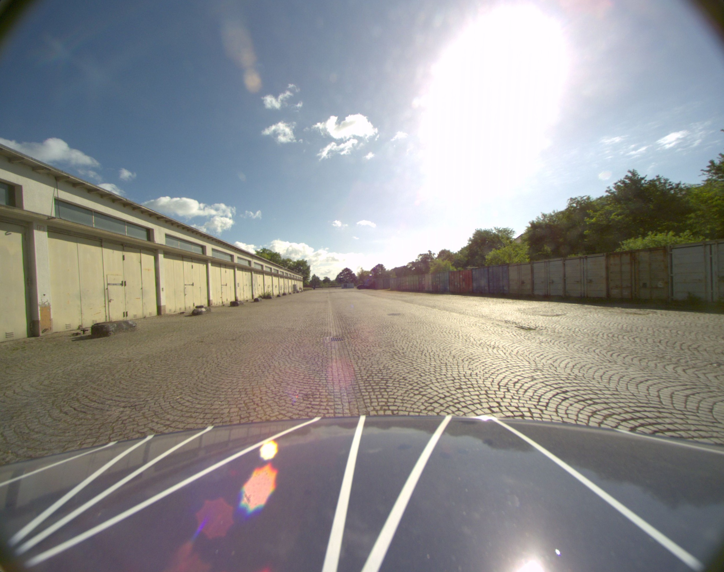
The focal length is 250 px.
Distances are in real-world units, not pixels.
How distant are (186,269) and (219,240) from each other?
4.93 m

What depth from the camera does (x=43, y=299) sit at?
8391mm

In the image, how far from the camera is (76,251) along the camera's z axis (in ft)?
31.8

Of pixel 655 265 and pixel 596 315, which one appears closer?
pixel 596 315

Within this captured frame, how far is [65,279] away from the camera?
9.23 m

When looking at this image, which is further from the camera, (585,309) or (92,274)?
(585,309)

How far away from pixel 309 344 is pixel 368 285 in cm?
6892

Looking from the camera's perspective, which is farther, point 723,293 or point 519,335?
point 723,293

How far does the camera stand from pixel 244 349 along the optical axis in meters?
6.99

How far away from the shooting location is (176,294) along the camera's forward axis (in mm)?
15931

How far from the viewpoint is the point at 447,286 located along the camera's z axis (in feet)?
104

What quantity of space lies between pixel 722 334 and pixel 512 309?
695 cm

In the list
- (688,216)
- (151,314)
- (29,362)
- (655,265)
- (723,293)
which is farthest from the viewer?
(688,216)

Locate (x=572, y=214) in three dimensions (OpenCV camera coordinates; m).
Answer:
(30.53, -10.85, 37.18)

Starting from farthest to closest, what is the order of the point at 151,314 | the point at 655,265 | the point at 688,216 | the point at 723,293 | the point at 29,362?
the point at 688,216, the point at 151,314, the point at 655,265, the point at 723,293, the point at 29,362

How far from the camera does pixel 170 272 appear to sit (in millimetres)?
15410

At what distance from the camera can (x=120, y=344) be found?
7.68 m

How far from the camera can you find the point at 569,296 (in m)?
15.7

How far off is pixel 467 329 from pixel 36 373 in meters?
10.8

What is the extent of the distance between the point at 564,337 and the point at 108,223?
58.9 feet

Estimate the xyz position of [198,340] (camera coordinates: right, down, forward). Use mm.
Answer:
(-5362, 1659, 8258)

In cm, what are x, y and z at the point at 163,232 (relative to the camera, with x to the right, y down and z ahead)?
(-1154, -324, 1467)

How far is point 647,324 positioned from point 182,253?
22226 mm
